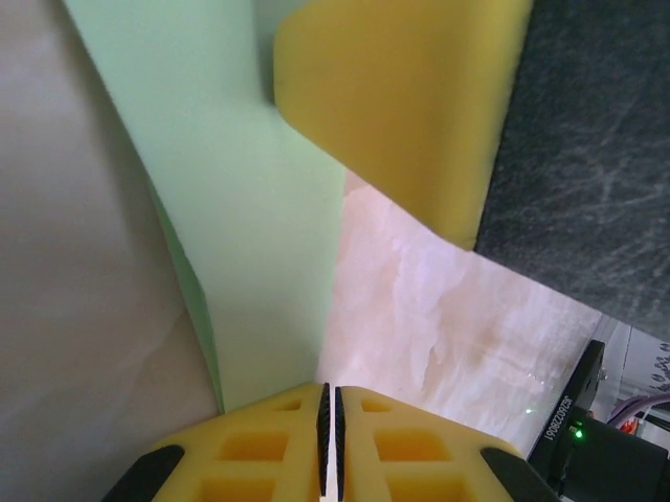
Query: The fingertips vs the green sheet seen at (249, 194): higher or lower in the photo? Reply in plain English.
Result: In the photo, the fingertips appear lower than the green sheet seen at (249, 194).
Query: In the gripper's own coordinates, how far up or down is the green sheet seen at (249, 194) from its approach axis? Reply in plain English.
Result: In the gripper frame, the vertical correction needed to align with the green sheet seen at (249, 194) is 5.0 centimeters up.
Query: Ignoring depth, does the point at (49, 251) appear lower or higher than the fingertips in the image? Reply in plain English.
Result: The point at (49, 251) is higher in the image.
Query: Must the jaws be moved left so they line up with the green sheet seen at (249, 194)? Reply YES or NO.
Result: YES
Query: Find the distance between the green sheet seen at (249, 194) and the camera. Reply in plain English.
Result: The camera is separated from the green sheet seen at (249, 194) by 7.0 centimeters.
